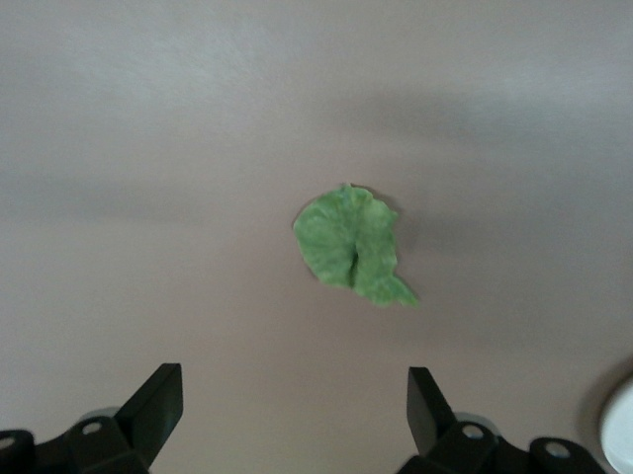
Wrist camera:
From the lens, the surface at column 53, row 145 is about 34.7cm away.
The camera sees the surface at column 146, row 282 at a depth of 40.0cm.
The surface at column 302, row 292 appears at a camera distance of 40.5cm.
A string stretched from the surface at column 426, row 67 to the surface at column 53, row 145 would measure 34.0cm.
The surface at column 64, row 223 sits 37.5cm from the camera.
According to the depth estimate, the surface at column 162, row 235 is 38.0cm from the camera.
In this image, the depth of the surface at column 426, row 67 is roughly 32.4cm.
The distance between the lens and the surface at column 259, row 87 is 33.0cm.
